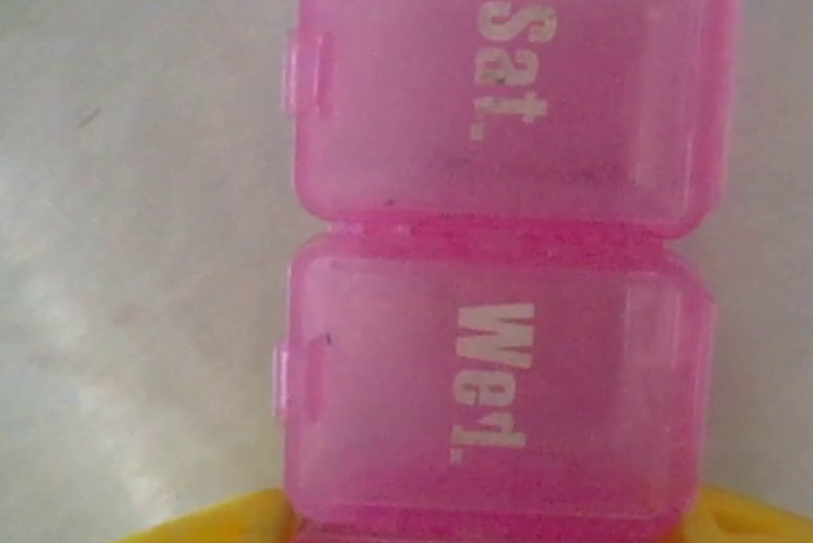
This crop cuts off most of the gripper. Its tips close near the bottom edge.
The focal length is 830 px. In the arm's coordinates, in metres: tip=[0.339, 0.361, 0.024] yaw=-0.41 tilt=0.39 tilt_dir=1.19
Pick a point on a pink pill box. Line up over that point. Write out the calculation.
Pink pill box: pixel (510, 87)
Where the gripper would land: (464, 535)
Gap right in the image ≈ 0.005 m
Gap up in the image ≈ 0.049 m
Image right, in the arm's axes = (cos(yaw), sin(yaw)) = (cos(-0.41), sin(-0.41)) = (0.917, -0.399)
Image up, in the arm's axes = (-sin(yaw), cos(yaw)) = (0.399, 0.917)
Move = gap right × image right + gap up × image up = 0.005 × (0.917, -0.399) + 0.049 × (0.399, 0.917) = (0.024, 0.043) m
New position = tip + move = (0.339, 0.361) + (0.024, 0.043) = (0.363, 0.404) m
Length of the move = √(0.024² + 0.043²) = 0.049 m
Lined up before moving (within 0.02 m)? 0.049 ≥ 0.02, so no
